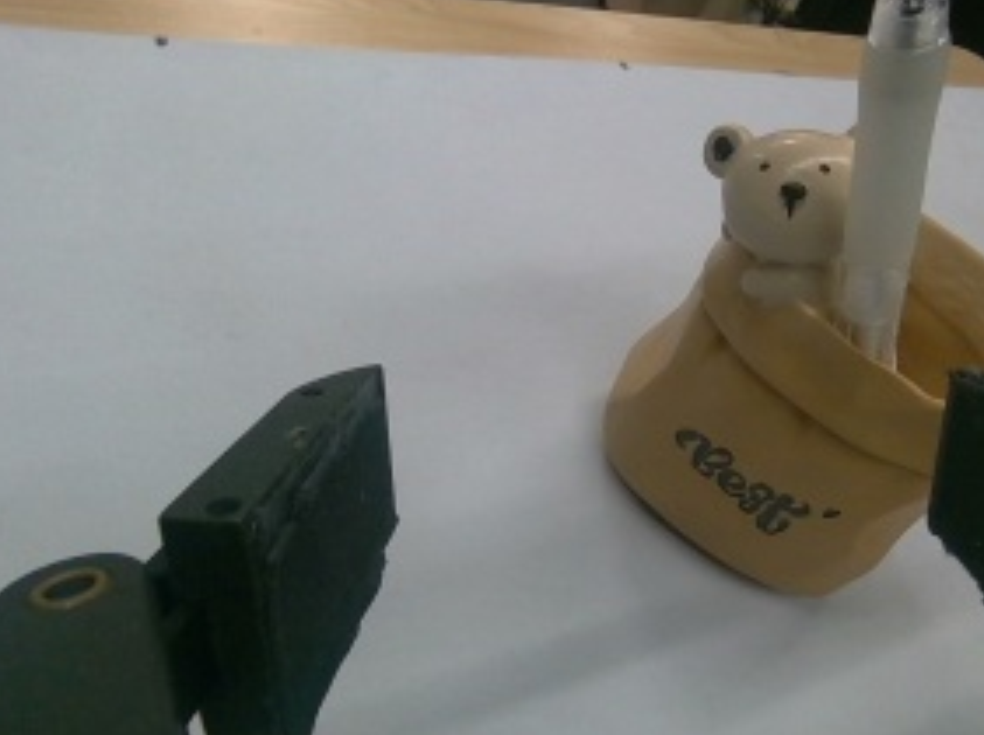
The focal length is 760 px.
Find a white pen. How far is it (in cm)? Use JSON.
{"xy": [908, 47], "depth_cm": 10.3}
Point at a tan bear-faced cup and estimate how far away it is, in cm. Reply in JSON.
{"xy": [772, 435], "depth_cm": 16.1}
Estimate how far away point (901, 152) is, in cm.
11.5
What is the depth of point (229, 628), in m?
0.067
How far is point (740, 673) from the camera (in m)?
0.180
